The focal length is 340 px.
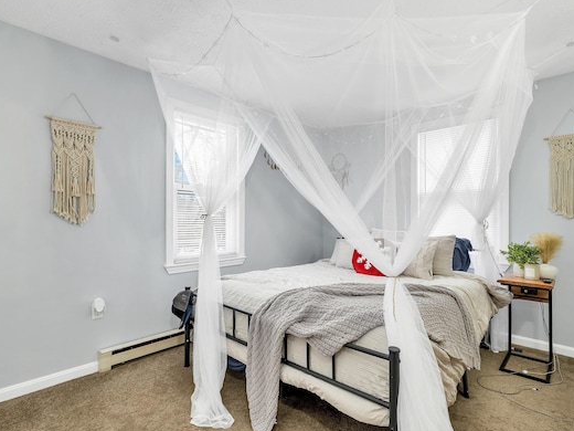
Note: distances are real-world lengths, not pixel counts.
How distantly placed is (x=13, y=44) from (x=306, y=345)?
2.88m

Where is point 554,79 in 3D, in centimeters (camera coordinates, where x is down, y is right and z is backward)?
(-127, 248, -326)

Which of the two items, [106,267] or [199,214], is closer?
[106,267]

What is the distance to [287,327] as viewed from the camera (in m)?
1.94

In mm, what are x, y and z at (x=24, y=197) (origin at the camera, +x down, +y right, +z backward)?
(-133, -1921, -2364)

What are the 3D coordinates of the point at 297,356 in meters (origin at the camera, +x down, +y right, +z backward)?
(0.83, 0.06, -2.01)

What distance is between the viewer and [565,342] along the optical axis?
324 centimetres

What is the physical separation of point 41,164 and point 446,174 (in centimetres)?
273

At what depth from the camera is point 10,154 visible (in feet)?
7.54

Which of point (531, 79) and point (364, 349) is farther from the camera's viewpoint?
point (531, 79)

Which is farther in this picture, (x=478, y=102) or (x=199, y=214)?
(x=199, y=214)

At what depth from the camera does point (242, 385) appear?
2.56 meters

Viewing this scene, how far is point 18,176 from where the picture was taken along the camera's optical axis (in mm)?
2334

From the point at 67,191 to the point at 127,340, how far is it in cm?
139

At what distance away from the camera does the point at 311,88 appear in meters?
2.16

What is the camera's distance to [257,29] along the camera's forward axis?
183 centimetres

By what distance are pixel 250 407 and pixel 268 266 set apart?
2147 millimetres

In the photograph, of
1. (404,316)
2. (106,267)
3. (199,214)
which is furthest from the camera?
(199,214)

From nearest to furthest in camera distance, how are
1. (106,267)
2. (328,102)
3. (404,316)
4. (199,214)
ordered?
1. (404,316)
2. (328,102)
3. (106,267)
4. (199,214)

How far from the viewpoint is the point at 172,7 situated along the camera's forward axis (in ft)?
6.95

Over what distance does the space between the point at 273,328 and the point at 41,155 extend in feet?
7.00

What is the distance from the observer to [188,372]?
107 inches

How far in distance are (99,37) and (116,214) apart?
1.40 m
